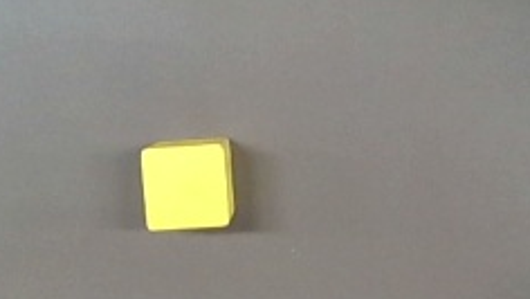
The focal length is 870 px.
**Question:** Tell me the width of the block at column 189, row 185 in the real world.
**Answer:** approx. 5.6 centimetres

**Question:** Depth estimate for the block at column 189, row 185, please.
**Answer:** approx. 51.5 centimetres

